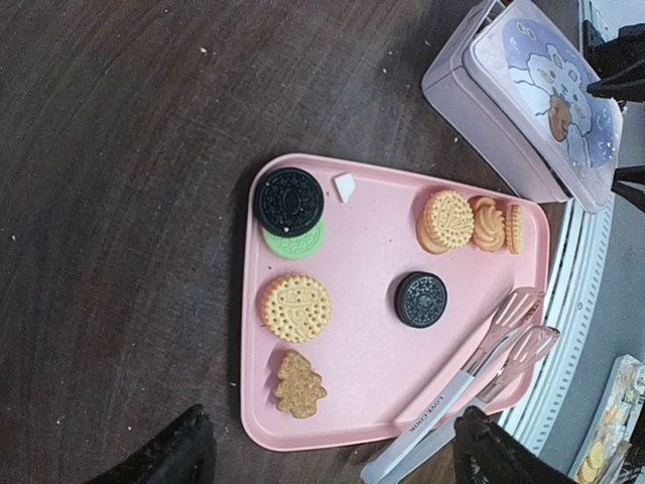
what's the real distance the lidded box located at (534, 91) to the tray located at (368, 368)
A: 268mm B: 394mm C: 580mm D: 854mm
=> A
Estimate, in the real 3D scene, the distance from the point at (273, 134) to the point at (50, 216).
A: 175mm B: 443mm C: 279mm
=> A
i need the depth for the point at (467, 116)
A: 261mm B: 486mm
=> A
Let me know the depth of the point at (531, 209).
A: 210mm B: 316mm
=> B
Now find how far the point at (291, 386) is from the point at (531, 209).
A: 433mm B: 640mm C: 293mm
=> C
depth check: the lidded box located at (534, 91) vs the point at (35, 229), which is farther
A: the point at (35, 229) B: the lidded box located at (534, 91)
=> B
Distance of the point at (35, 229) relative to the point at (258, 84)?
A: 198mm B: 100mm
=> A
